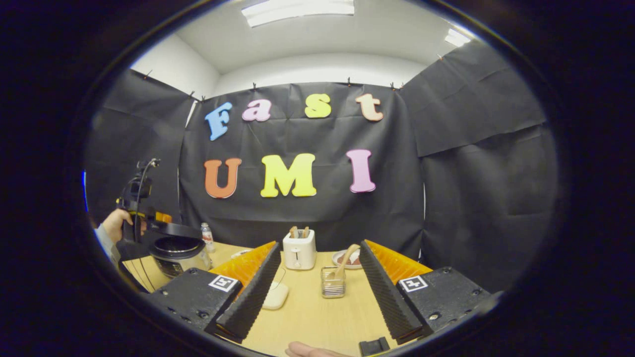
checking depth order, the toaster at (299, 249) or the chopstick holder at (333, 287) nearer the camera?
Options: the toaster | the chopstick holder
the chopstick holder
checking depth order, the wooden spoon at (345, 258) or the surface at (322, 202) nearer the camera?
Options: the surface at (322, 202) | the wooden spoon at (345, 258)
the wooden spoon at (345, 258)
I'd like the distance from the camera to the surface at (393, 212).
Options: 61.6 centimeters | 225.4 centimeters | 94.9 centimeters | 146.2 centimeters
94.9 centimeters
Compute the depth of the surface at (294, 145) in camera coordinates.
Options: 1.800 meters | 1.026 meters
1.026 meters
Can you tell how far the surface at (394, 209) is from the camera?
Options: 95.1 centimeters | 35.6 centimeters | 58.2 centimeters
95.1 centimeters
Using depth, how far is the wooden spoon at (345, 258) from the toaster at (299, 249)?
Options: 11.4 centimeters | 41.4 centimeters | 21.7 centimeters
21.7 centimeters
